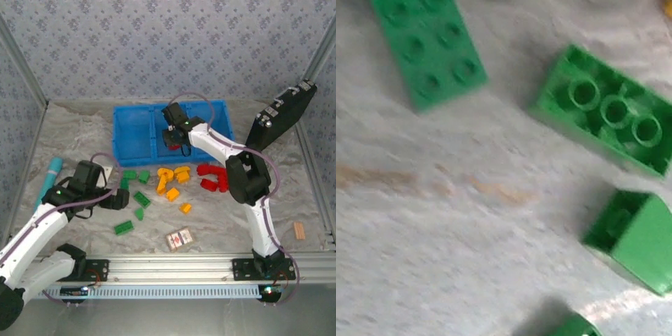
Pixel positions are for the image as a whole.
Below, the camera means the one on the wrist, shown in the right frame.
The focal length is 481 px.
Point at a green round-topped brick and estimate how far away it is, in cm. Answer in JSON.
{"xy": [639, 241], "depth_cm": 19.0}
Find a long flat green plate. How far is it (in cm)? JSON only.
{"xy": [423, 28], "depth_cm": 19.5}
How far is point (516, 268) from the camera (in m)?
0.21
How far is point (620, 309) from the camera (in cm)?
21.9
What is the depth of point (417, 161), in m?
0.21
